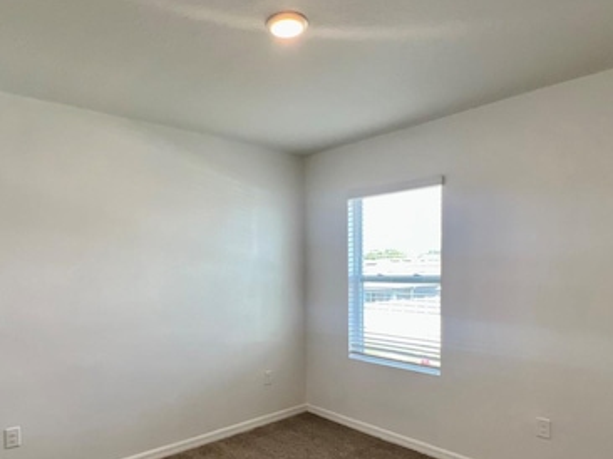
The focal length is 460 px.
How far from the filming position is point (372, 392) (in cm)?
347

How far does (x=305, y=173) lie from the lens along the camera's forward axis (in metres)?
4.10

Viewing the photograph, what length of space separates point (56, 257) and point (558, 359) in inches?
115

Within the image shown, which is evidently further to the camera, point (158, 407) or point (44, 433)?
point (158, 407)

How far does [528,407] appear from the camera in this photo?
2.69 metres

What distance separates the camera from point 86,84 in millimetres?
2432

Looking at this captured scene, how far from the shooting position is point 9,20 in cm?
181

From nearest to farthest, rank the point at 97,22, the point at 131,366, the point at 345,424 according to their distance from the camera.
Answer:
the point at 97,22, the point at 131,366, the point at 345,424

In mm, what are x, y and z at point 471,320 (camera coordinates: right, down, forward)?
(1042, 603, 2976)

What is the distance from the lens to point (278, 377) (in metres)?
3.78

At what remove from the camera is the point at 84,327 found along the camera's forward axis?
2659mm

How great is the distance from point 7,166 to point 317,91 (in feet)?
5.75

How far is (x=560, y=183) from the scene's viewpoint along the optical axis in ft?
8.84

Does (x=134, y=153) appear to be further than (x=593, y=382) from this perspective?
Yes

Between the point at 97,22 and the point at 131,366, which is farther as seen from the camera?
the point at 131,366

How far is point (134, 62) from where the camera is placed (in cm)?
220

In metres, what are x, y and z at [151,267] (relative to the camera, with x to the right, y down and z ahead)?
(-1.06, 0.27, 3.02)

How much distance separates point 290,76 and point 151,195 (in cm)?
127

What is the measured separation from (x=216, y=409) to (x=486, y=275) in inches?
83.6

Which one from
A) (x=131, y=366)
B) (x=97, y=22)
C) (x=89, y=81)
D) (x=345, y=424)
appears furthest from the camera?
(x=345, y=424)

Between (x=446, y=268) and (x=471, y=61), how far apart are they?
1304 millimetres

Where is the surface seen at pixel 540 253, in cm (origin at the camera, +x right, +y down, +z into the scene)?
(131, 16, 273)

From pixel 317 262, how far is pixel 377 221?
26.3 inches
